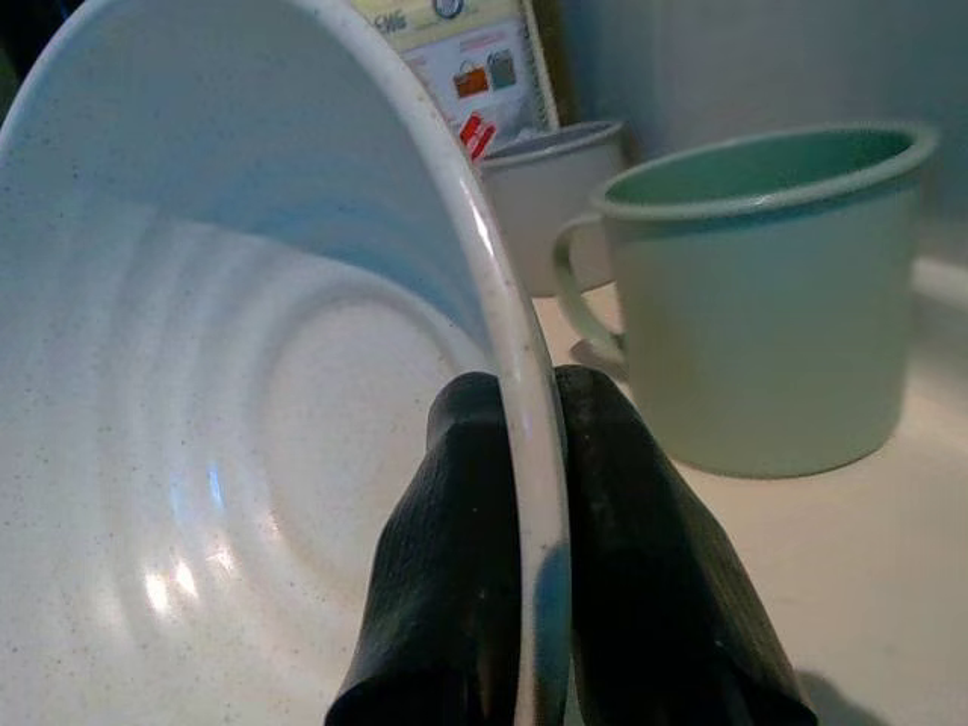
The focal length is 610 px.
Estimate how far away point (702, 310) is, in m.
0.168
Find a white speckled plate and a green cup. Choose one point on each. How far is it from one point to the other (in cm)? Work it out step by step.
White speckled plate: at (253, 265), depth ≈ 14.4 cm
Green cup: at (761, 250), depth ≈ 15.3 cm
Difference in the image plane ≈ 12.4 cm
Depth difference = 15.3 - 14.4 = 0.9 cm
Straight-line distance = √(difference in the image plane² + depth difference²) = √(12.4² + 0.9²) = 12.4 cm
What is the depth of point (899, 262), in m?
0.164
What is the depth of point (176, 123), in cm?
12.5
